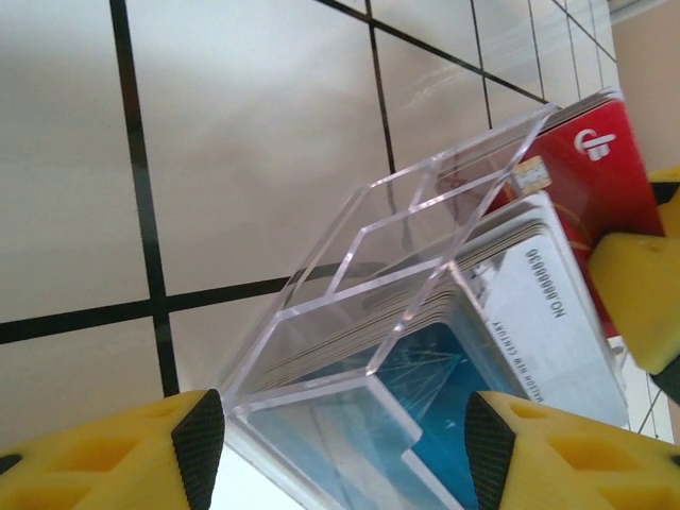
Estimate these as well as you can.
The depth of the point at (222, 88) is 118 millimeters.
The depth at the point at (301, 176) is 135 millimeters.
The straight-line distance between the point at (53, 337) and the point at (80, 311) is 7 millimeters.
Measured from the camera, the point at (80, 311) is 88 millimeters away.
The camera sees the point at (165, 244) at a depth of 102 millimeters.
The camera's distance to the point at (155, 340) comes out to 98 millimeters.
